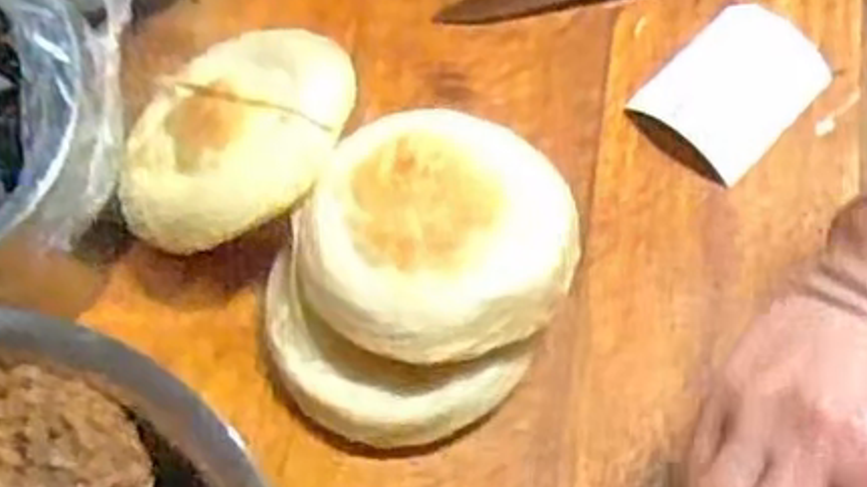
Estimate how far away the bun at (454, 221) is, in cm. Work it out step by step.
Edges: (291, 237), (581, 237)
Real size ≈ 12.0 cm
Size in pixels = 581 − 291 = 290 px
Focal length ≈ 1260 px
Depth = focal length × real size ÷ size in pixels = 1260 × 12.0 ÷ 290 = 52.1 cm
